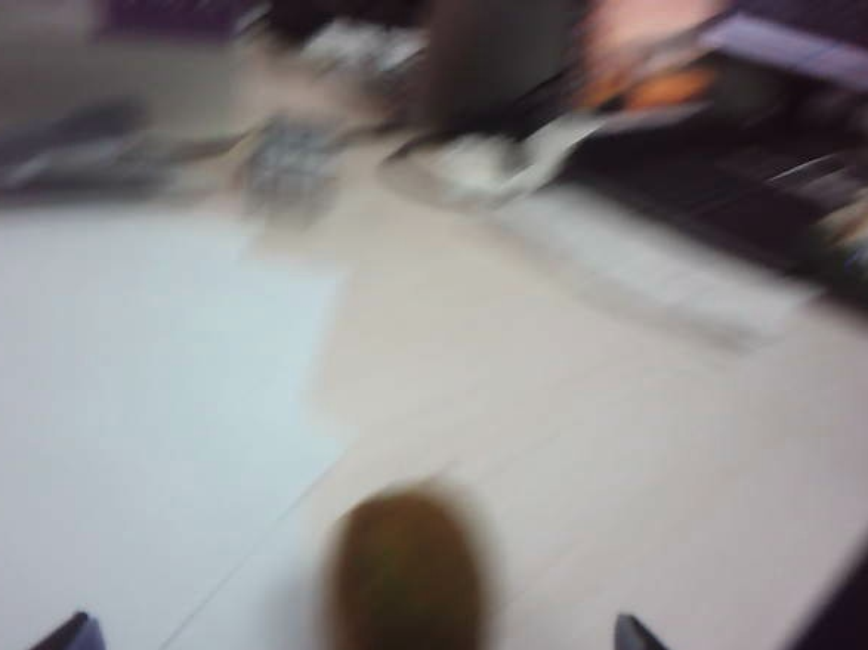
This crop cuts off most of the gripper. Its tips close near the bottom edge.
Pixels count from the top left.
How far is it, along the gripper's heading, from the fingertips to the small brown kiwi? Round it.

The small brown kiwi: 8 cm.

